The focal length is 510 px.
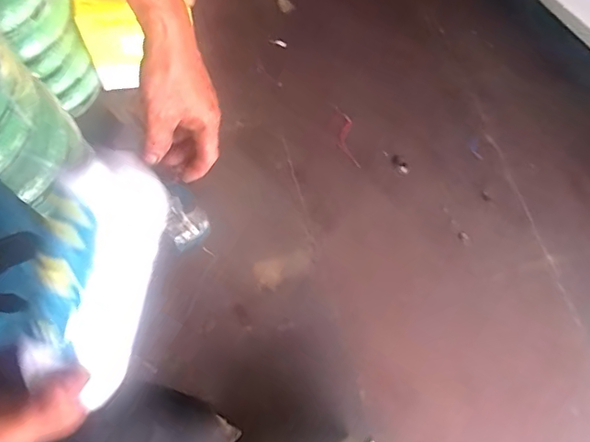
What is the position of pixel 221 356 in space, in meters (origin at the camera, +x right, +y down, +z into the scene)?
(-0.178, 0.327, 1.225)

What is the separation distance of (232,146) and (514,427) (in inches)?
40.13

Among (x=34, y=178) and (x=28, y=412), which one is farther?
(x=34, y=178)

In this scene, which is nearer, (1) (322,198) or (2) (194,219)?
(2) (194,219)

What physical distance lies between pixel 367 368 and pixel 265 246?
0.40m

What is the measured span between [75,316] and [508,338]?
49.20 inches

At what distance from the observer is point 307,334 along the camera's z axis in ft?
4.20

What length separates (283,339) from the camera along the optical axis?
126.3cm

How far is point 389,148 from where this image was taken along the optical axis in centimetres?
151.9

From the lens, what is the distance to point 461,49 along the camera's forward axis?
1.71 meters

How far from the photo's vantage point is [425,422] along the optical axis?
1.24m

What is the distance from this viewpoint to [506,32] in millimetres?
1616

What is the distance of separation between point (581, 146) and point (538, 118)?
0.451 feet

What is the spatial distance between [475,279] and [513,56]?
701 mm

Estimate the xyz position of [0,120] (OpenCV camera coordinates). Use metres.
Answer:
(-0.503, -0.172, 0.838)

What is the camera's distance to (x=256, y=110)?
1520 mm

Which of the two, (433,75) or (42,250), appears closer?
(42,250)

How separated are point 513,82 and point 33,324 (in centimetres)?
158.0

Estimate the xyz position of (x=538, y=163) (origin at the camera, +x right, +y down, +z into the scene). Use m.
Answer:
(0.696, -0.165, 1.525)

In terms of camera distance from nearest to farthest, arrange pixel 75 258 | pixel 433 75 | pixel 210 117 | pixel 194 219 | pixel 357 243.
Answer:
pixel 75 258 → pixel 210 117 → pixel 194 219 → pixel 357 243 → pixel 433 75

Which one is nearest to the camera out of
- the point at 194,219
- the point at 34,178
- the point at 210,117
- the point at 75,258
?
the point at 75,258

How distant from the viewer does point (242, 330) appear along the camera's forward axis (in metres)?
1.26

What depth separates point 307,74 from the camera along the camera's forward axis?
5.309 feet
